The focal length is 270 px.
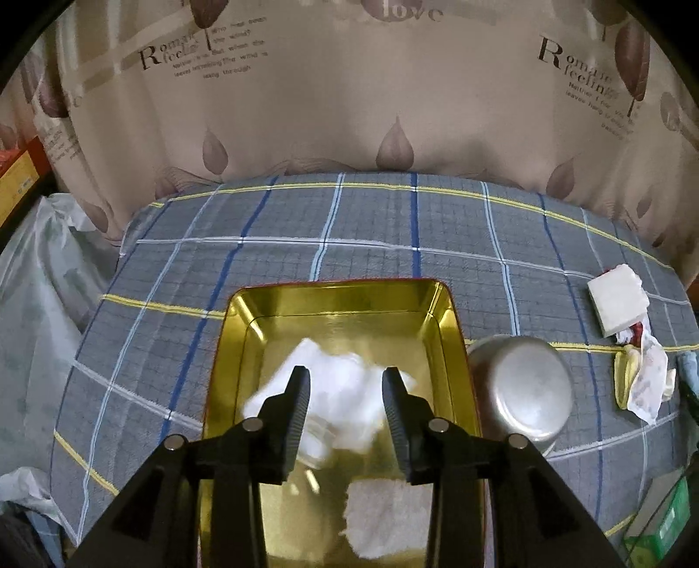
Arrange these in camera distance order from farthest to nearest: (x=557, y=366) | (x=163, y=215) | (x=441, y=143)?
(x=163, y=215), (x=441, y=143), (x=557, y=366)

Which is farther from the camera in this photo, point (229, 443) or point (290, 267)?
point (290, 267)

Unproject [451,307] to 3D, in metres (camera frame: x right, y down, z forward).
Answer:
(0.079, 0.004, 0.189)

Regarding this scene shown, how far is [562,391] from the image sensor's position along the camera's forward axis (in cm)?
14.9

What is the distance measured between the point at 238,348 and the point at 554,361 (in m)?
0.260

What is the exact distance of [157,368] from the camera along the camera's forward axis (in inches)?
8.65

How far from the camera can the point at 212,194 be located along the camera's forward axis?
38.2 centimetres

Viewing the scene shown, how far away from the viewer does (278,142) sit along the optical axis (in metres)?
0.334

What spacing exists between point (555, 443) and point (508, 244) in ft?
0.783

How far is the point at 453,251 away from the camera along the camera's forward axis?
0.930 ft

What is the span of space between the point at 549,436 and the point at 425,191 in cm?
32.3

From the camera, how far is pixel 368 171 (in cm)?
35.7

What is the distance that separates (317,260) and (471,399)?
0.668 ft

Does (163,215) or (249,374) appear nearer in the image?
(249,374)

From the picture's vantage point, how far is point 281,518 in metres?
0.149

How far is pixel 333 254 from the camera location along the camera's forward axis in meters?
0.288

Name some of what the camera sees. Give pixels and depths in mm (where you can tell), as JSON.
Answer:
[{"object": "upturned metal bowl", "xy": [520, 389], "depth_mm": 156}, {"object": "crumpled white cloth", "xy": [344, 411]}, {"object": "white terry cloth", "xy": [384, 516]}, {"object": "gold tin tray", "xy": [336, 291], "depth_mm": 217}]

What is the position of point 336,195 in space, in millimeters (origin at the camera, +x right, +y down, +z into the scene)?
(-12, -144, 344)
